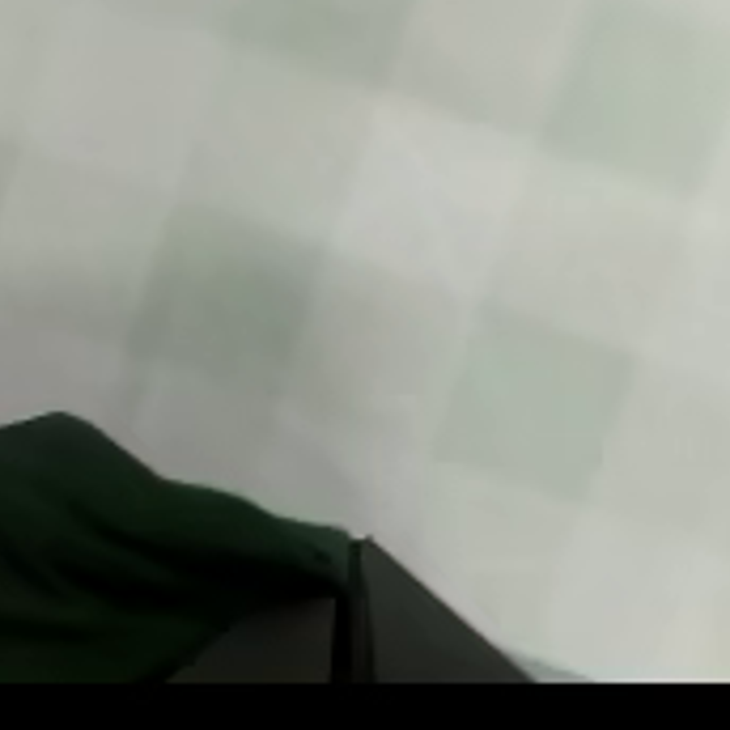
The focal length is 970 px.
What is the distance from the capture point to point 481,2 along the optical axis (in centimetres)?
23.2

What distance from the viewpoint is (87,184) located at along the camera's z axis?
0.233 m

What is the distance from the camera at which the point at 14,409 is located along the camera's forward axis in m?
0.238

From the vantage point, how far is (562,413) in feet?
0.777

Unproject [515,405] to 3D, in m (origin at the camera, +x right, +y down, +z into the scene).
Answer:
(0.036, 0.010, 0.237)

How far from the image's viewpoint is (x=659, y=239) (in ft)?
0.771

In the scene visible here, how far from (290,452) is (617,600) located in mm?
88

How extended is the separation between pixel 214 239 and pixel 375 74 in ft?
0.181

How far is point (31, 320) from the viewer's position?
236 millimetres

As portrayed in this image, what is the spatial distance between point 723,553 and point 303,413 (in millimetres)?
108

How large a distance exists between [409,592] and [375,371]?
80 millimetres

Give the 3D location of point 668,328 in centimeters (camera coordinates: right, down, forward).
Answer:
(7.3, -0.9, 23.6)

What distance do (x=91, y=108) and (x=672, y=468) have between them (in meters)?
0.165

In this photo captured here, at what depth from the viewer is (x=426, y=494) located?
0.238 meters

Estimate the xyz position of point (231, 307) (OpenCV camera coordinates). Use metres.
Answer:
(-0.033, -0.014, 0.236)

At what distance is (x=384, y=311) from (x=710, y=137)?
0.087 metres

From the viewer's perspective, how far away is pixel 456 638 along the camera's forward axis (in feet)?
0.476

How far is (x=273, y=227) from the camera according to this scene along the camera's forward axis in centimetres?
23.5
